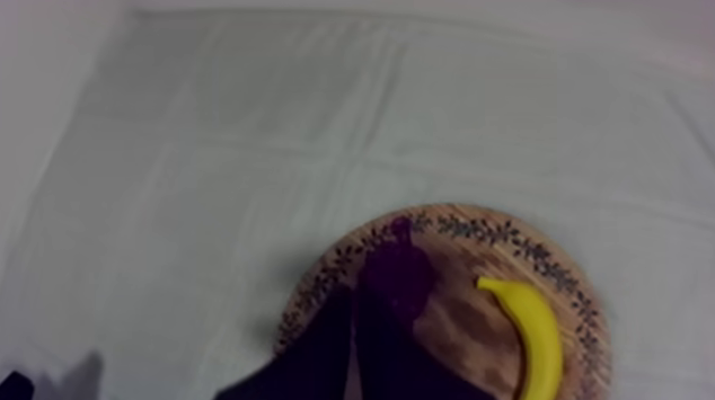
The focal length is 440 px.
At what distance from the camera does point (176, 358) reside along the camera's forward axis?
41.0cm

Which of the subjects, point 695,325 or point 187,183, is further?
point 187,183

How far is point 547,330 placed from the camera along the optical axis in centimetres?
32.3

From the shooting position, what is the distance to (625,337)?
0.337m

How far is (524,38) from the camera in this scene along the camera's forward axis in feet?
1.539

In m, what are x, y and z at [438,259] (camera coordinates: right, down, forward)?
(0.073, 0.054, 0.393)

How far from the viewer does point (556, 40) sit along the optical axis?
1.514 ft

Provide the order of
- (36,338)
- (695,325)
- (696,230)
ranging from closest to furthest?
(695,325)
(696,230)
(36,338)

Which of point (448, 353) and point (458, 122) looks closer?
point (448, 353)

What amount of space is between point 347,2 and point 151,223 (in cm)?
36.7

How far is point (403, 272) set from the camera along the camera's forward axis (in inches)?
15.33

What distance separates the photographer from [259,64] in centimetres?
52.7

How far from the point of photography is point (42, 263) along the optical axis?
1.613 feet

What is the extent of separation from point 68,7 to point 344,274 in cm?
60.3

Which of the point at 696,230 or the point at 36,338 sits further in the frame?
the point at 36,338

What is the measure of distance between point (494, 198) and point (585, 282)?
120 millimetres

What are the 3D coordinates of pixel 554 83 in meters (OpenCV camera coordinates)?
(0.218, -0.130, 0.441)

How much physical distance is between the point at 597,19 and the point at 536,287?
313 millimetres

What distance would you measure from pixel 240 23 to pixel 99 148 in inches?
10.48

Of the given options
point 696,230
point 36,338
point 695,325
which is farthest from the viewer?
point 36,338

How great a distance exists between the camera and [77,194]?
20.39 inches

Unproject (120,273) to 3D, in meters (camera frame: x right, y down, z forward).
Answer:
(-0.281, 0.087, 0.460)

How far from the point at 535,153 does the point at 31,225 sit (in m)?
0.679
